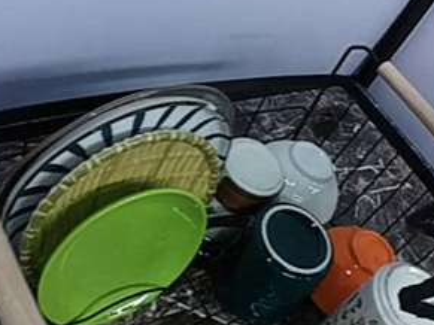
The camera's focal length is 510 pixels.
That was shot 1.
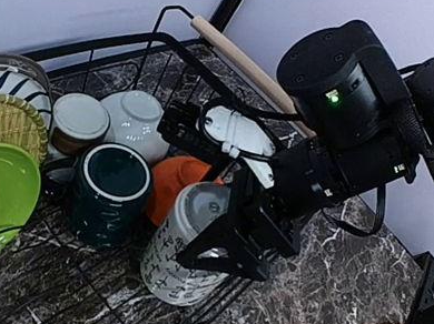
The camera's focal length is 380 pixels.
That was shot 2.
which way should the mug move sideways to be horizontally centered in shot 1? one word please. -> left
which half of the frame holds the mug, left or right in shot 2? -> left
